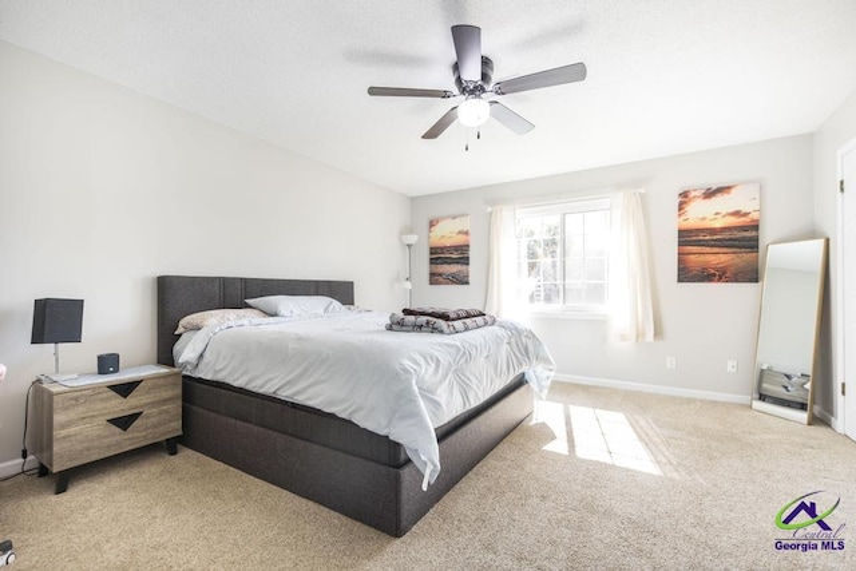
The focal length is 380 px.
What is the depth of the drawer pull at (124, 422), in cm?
222.7
